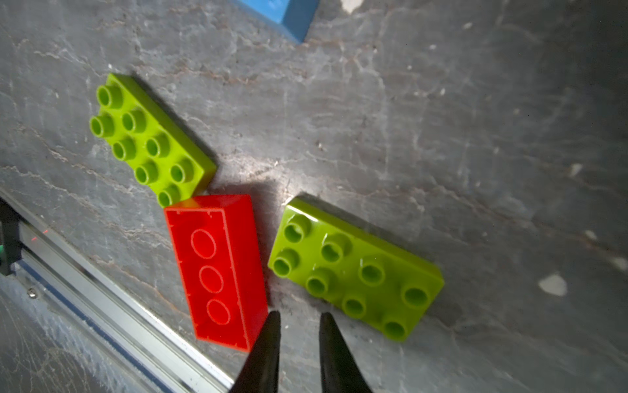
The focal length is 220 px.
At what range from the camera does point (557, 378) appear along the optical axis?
0.081m

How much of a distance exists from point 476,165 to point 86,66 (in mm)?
187

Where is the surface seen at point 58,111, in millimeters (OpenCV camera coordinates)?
(-149, -49, 135)

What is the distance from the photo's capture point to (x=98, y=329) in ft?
0.615

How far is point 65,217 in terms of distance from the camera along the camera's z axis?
163 millimetres

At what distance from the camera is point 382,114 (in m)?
0.078

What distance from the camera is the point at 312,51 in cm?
8.0

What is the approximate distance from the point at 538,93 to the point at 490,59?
1.6cm

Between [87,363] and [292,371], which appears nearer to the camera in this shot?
[292,371]

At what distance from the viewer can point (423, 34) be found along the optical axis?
0.069m

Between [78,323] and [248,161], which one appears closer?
[248,161]

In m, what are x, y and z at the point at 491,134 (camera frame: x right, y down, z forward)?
(0.061, -0.019, 0.069)

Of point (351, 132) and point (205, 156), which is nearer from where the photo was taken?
point (351, 132)

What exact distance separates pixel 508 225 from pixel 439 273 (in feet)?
0.088

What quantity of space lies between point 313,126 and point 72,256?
0.218 metres

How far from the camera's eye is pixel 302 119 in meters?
0.087

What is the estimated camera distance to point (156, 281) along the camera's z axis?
147mm

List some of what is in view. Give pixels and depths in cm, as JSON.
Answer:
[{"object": "floor", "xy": [442, 136], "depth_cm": 7.4}, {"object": "red brick", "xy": [218, 269], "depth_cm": 9.3}, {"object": "green brick", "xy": [357, 275], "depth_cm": 8.5}]
